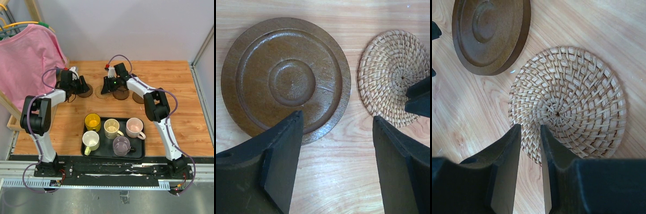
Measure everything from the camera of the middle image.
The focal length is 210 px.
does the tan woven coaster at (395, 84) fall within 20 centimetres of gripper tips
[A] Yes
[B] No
[A] Yes
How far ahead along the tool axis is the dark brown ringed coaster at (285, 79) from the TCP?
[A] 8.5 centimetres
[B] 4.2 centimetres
[B] 4.2 centimetres
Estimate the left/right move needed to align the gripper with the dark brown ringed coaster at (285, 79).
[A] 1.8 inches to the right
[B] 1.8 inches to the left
[B] 1.8 inches to the left
